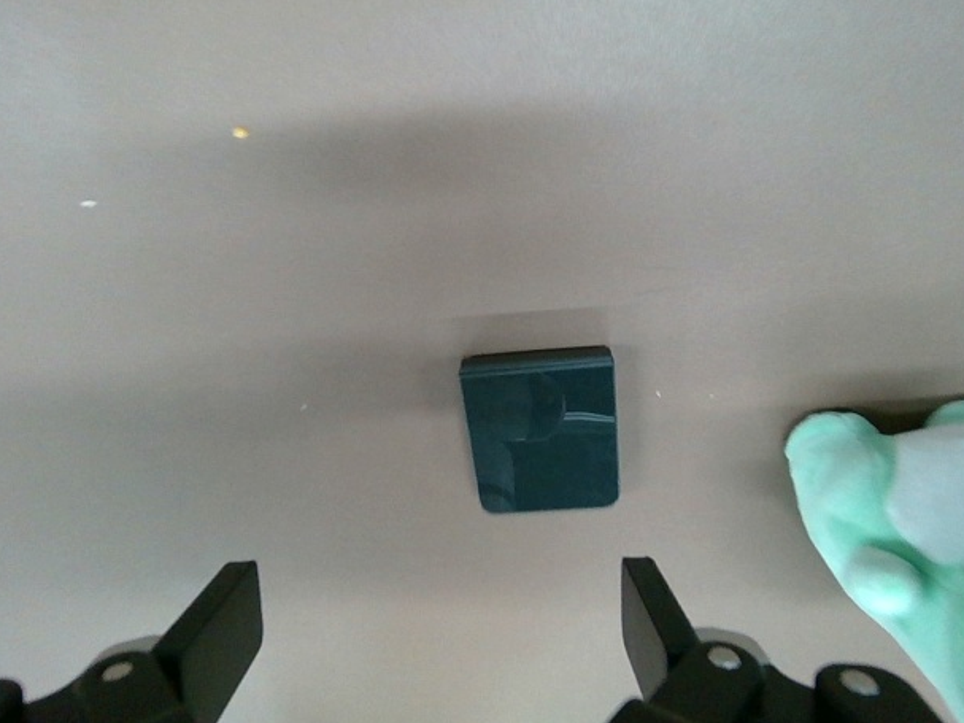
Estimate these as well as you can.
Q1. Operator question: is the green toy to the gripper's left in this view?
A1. No

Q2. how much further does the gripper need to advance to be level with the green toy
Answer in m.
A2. 0.067m

